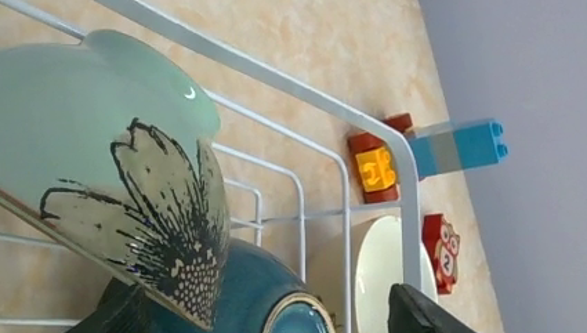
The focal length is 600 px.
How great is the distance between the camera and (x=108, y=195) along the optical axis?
0.477ft

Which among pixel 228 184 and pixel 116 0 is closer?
pixel 116 0

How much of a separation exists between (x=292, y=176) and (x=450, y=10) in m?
0.396

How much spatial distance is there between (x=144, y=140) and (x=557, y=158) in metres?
0.642

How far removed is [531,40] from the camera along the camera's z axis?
0.682 m

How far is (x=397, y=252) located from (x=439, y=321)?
0.323 metres

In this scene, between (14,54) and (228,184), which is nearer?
(14,54)

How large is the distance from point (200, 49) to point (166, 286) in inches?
3.64

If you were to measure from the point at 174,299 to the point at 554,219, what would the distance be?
2.163 ft

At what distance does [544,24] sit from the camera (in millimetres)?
671

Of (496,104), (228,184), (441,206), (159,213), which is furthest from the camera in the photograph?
(496,104)

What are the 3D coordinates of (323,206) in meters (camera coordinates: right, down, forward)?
(0.023, 0.031, 0.458)

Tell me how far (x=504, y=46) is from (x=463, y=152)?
11.41 inches

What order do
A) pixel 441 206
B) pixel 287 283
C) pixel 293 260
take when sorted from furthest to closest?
pixel 441 206
pixel 293 260
pixel 287 283

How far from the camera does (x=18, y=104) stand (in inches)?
5.75

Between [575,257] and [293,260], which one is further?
[575,257]

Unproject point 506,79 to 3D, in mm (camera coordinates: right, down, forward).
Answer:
(244, -98, 707)

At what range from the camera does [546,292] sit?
29.58 inches

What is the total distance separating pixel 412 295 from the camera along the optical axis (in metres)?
0.133

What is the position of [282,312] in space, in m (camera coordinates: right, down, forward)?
(-0.005, 0.061, 0.245)

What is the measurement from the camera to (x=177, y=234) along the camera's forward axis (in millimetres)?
160

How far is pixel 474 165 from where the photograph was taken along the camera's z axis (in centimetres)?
45.9

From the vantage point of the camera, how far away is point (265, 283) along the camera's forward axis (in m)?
0.249
